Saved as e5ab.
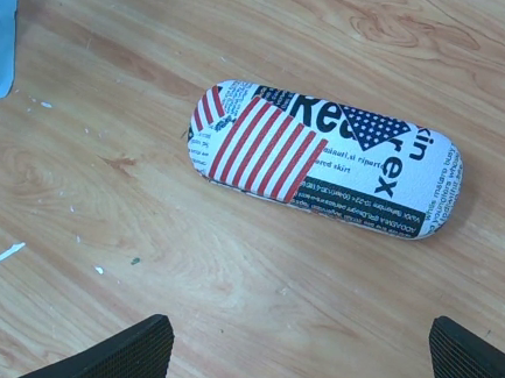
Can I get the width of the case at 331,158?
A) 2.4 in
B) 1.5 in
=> A)
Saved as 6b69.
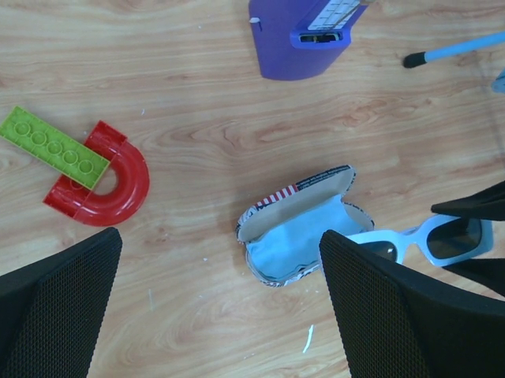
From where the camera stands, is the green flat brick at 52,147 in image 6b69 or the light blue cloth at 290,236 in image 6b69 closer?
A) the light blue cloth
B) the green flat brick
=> B)
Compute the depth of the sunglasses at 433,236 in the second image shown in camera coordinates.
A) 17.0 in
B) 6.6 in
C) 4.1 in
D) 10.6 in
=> D)
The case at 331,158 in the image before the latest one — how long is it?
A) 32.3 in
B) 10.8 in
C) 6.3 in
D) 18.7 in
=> C)
